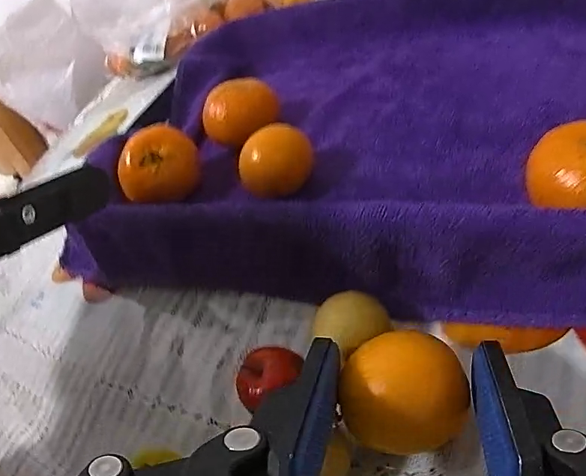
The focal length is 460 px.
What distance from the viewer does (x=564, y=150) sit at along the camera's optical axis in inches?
4.76

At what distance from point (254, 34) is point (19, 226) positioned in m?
0.24

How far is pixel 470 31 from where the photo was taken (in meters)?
0.25

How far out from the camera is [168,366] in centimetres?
17.8

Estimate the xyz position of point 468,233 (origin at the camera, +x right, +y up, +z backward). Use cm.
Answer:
(4.6, 0.1, -11.6)

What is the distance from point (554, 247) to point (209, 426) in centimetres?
12.4

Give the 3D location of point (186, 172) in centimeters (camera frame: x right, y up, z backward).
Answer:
(-5.3, 3.1, -22.3)

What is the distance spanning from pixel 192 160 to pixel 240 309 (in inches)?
3.34

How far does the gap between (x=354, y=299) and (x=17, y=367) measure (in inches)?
8.07

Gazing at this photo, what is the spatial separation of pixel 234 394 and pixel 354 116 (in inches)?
5.82

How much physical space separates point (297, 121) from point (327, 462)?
18.1 cm

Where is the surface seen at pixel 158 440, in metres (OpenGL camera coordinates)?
(-0.053, -0.073, -0.155)

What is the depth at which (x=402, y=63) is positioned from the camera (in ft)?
0.82

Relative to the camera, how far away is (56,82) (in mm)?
550

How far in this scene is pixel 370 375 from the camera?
10.6 centimetres

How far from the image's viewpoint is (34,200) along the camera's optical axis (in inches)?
5.68

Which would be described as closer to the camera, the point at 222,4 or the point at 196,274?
the point at 196,274

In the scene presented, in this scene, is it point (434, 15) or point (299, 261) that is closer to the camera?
point (299, 261)

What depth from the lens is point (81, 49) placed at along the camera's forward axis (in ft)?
1.80

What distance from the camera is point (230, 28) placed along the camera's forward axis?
326mm

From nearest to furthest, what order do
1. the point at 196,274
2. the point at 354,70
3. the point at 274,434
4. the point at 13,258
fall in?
the point at 274,434
the point at 196,274
the point at 354,70
the point at 13,258

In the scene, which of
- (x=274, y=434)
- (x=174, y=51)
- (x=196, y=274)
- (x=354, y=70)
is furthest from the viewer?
(x=174, y=51)

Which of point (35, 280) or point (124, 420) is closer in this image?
point (124, 420)
